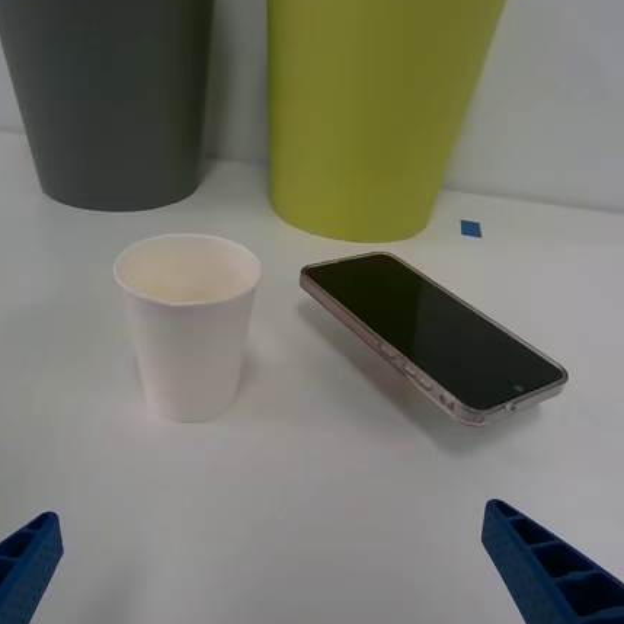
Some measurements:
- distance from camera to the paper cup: 26.0 cm
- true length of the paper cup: 10.1 cm
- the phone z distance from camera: 33.2 cm
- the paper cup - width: 5.8 cm
